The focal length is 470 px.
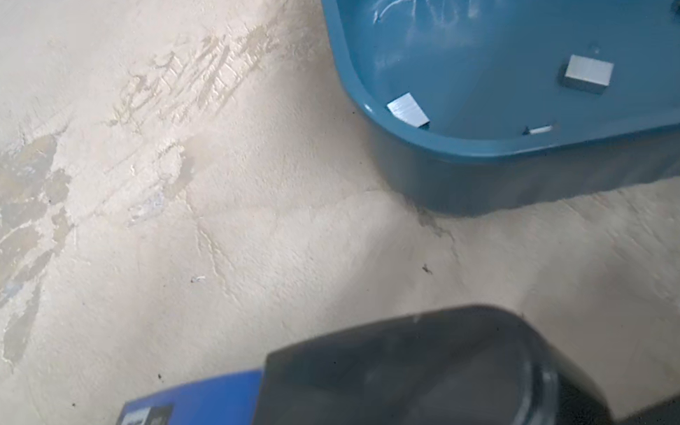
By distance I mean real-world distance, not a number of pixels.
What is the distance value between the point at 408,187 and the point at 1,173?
21.8cm

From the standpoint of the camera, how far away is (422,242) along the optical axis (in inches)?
7.91

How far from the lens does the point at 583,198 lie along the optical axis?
19.9 cm

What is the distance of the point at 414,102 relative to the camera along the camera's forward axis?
22.5cm

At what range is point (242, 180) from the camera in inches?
8.95

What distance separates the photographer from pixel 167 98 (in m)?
0.257

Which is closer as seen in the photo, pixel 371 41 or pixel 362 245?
pixel 362 245

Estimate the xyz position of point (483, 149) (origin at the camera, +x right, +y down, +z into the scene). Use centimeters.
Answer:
(4.2, -1.7, 13.9)

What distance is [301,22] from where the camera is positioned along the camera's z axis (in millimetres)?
267

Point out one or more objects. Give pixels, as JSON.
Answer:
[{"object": "blue tray", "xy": [560, 179]}]

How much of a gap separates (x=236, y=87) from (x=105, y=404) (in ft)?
0.511

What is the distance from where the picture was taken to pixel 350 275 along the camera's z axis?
199mm

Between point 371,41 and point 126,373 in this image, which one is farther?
point 371,41

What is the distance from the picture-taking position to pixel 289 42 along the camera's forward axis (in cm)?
26.2

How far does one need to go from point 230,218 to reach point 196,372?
66mm

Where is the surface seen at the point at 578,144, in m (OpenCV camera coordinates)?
(0.069, -0.018, 0.137)

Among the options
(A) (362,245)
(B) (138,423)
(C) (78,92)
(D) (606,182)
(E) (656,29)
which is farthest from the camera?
(C) (78,92)

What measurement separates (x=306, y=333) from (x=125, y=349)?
7.9 centimetres
